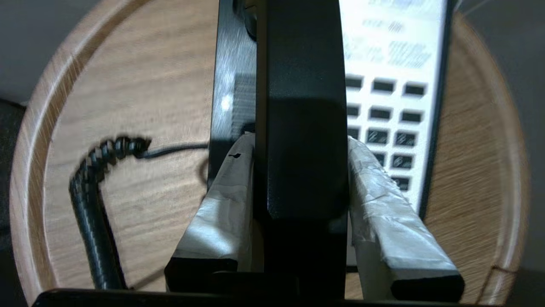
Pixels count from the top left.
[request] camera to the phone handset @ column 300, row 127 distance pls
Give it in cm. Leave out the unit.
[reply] 9.7
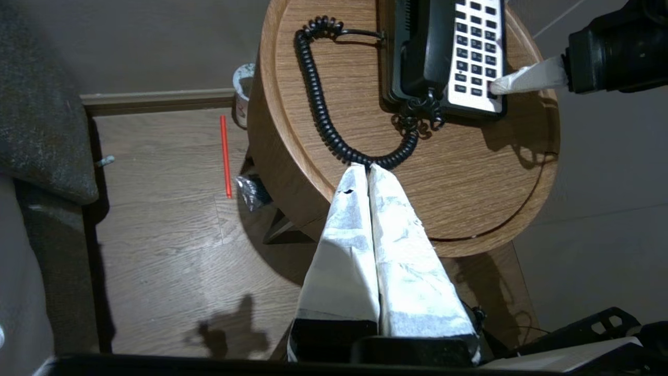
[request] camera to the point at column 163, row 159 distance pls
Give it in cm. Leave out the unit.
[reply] 85.8
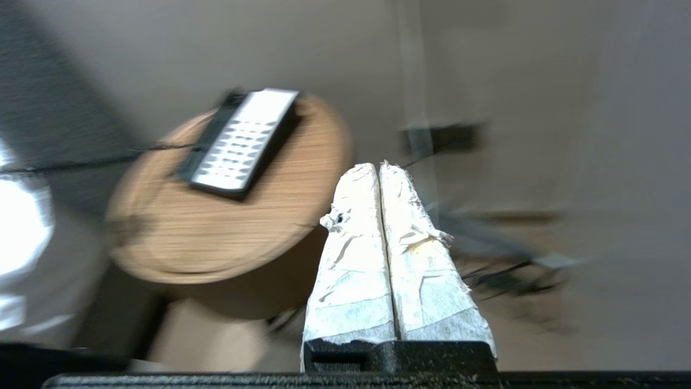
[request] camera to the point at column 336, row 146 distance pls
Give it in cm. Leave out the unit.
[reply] 52.5
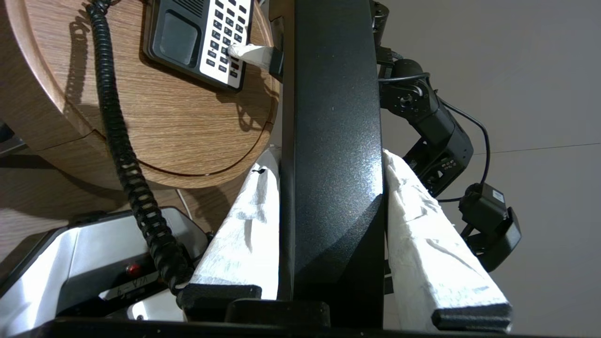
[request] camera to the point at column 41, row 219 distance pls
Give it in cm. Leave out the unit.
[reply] 76.0
